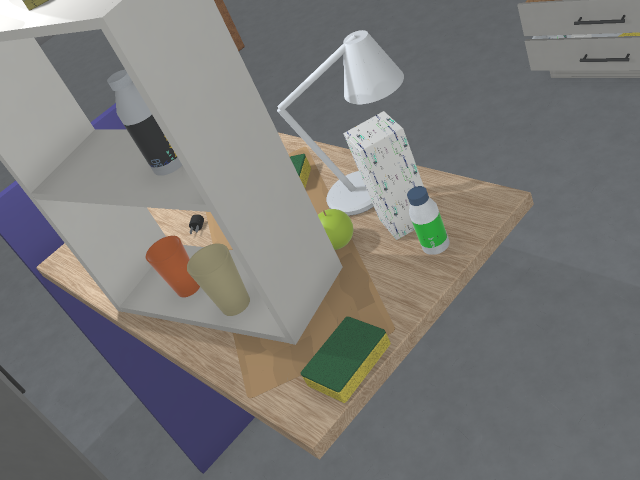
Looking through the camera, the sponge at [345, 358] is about 1.043m away.
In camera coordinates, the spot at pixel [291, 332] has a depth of 1.130m.
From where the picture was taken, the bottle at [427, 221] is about 1.134m away.
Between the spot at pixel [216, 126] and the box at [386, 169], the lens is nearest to the spot at pixel [216, 126].
